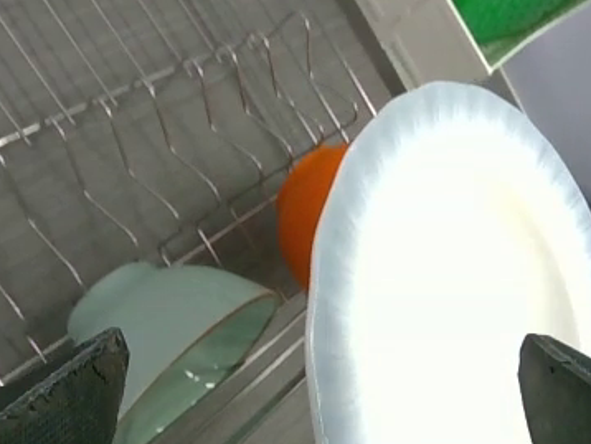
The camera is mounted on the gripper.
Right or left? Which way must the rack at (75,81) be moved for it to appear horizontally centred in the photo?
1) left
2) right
2
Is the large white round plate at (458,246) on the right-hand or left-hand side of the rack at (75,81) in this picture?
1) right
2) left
1
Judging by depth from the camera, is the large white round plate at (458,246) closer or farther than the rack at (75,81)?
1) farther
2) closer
2
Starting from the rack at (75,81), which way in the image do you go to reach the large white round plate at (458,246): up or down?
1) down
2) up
1
